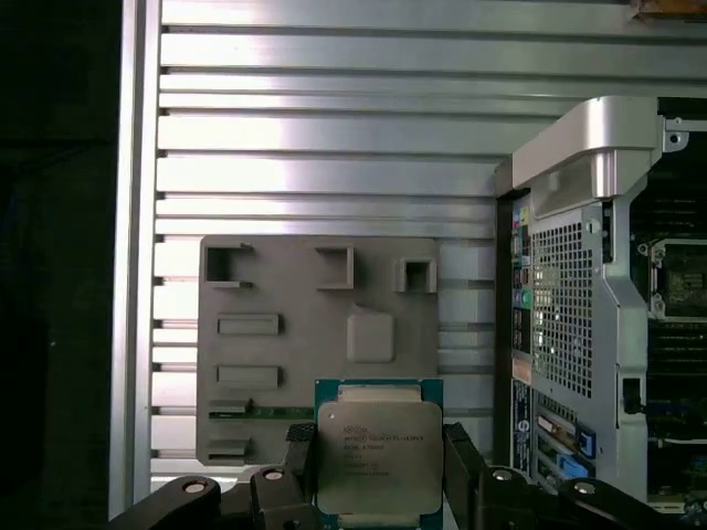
[request] Estimate the extra distance from the camera to the spot at <85, 148> compared with the spot at <266, 289>. Measure in centimeters. Digits only.
[reply] 82.6
[request] Guess how far the spot at <398, 413> is from the lens. Measure in centimeters. Digits only.
[reply] 14.9
[request] Work out how far the spot at <398, 413> is from the spot at <181, 250>. Measure in centimeters. Digits only.
[reply] 31.8
[request] How far away from the viewer does the spot at <220, 345> sit (centimeters)? Digits only.
[reply] 39.7
[request] For this image, determine the depth of the spot at <181, 250>. Measure in centimeters. Digits only.
[reply] 40.7
[request] How far back from the lens is the spot at <265, 152> (centimeters)? Digits only.
[reply] 41.1
[request] what is distance of the spot at <28, 220> to the camera
Measure in centimeters. Digits only.
[reply] 122.3
[request] Using depth, how far is the spot at <28, 220> from the spot at <85, 148> (centimeters)? Digits only.
[reply] 25.9
